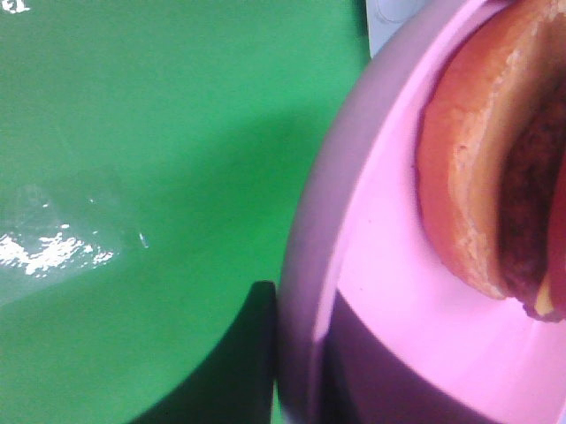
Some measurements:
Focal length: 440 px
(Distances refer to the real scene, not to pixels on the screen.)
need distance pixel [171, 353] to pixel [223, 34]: Just about 8.5 in.
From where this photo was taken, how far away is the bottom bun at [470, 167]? That's 4.9 in.
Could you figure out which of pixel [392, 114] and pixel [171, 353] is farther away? The more distant is pixel [171, 353].
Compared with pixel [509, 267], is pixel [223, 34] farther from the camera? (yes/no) Yes
